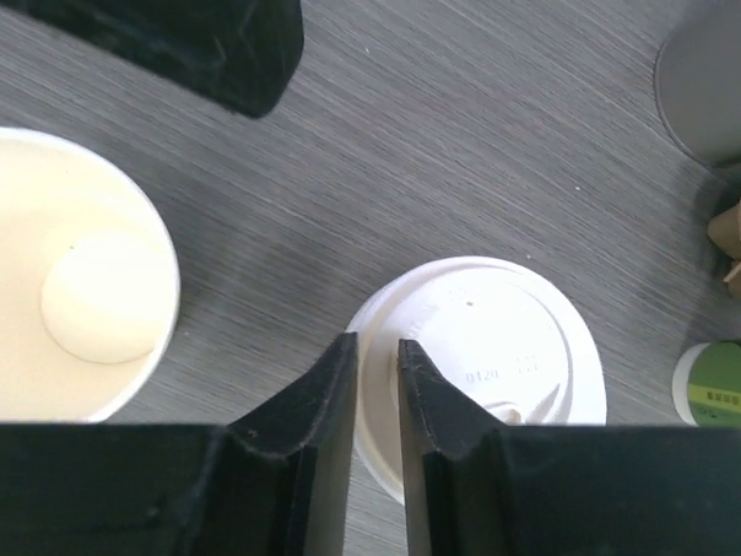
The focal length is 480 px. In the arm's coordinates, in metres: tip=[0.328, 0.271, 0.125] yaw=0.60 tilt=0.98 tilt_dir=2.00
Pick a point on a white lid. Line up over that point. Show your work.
White lid: pixel (503, 336)
Where the gripper would land: (375, 352)
Error right in the image ≈ 0.041 m
Error up in the image ≈ 0.005 m
Image right, in the arm's axes = (cos(yaw), sin(yaw)) = (cos(0.60), sin(0.60)) = (0.825, 0.565)
Image up, in the arm's axes = (-sin(yaw), cos(yaw)) = (-0.565, 0.825)
Move = error right * image right + error up * image up = 0.041 * (0.825, 0.565) + 0.005 * (-0.565, 0.825) = (0.031, 0.027) m
Target = tip + move = (0.328, 0.271) + (0.031, 0.027) = (0.359, 0.298) m
Distance to move = sqrt(0.031^2 + 0.027^2) = 0.041 m
Lined up before the move (within 0.02 m)? 0.041 >= 0.02, so no
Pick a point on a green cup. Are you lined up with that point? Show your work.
Green cup: pixel (724, 379)
Where the gripper would land: (375, 352)
Error right in the image ≈ 0.229 m
Error up in the image ≈ -0.020 m
Image right, in the arm's axes = (cos(yaw), sin(yaw)) = (cos(0.60), sin(0.60)) = (0.825, 0.565)
Image up, in the arm's axes = (-sin(yaw), cos(yaw)) = (-0.565, 0.825)
Move = error right * image right + error up * image up = 0.229 * (0.825, 0.565) + (-0.020) * (-0.565, 0.825) = (0.200, 0.113) m
Target = tip + move = (0.328, 0.271) + (0.200, 0.113) = (0.528, 0.384) m
Distance to move = sqrt(0.200^2 + 0.113^2) = 0.230 m
Lined up (within 0.02 m)? 0.230 >= 0.02, so no
